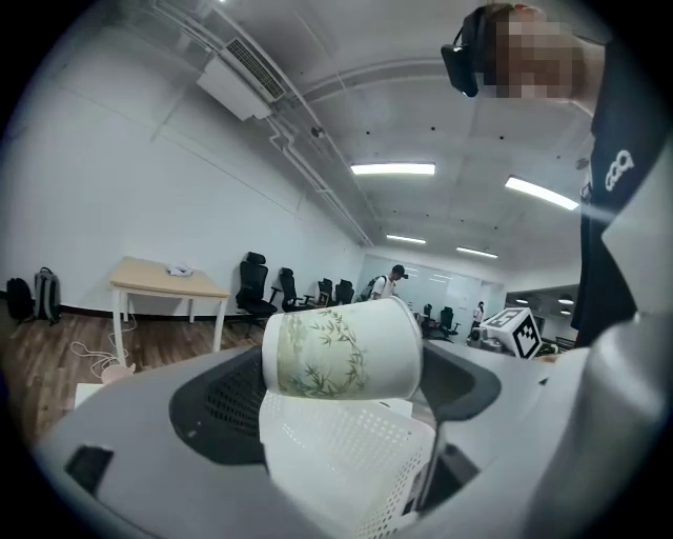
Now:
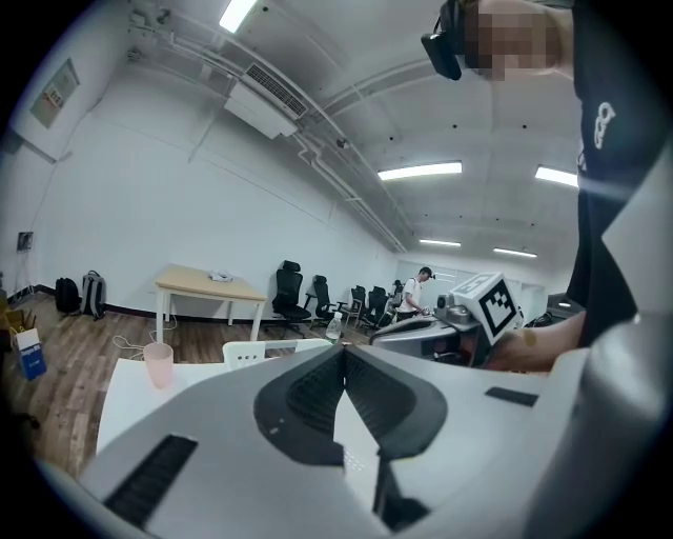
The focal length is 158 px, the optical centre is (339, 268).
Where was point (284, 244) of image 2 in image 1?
[249, 235]
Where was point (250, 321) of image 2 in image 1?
[213, 318]
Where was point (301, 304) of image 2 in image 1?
[266, 299]
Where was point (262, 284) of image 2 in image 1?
[224, 279]
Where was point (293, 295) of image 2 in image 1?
[258, 289]
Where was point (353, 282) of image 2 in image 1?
[320, 275]
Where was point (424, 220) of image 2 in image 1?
[392, 216]
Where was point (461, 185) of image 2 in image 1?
[431, 186]
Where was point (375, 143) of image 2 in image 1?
[351, 135]
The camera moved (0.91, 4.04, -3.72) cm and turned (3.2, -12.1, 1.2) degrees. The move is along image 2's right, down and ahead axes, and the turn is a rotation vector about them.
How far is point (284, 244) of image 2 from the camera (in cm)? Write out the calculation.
In image 1: (249, 235)
Lens distortion: too large to triangulate
Estimated depth ≈ 262.6 cm
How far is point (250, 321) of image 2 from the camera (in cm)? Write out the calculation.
In image 1: (213, 318)
Lens distortion: too large to triangulate
Estimated depth ≈ 233.5 cm
